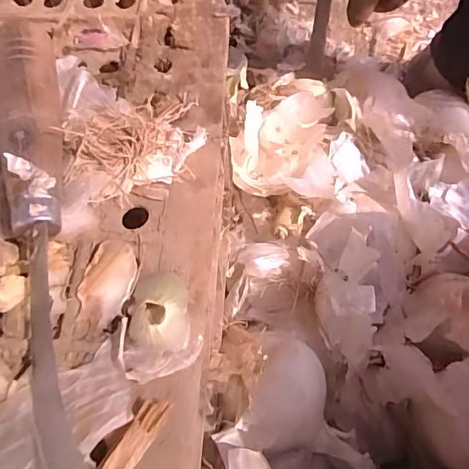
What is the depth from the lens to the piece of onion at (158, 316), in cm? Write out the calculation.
Edge pixels: (158, 272), (158, 349)
True span across the line of sight ≈ 2.6 cm
Apparent span = 349 - 272 = 77 px
Focal length ≈ 460 px
Distance from the camera = focal length * true span / apparent span = 460 * 2.6 / 77 = 15.5 cm
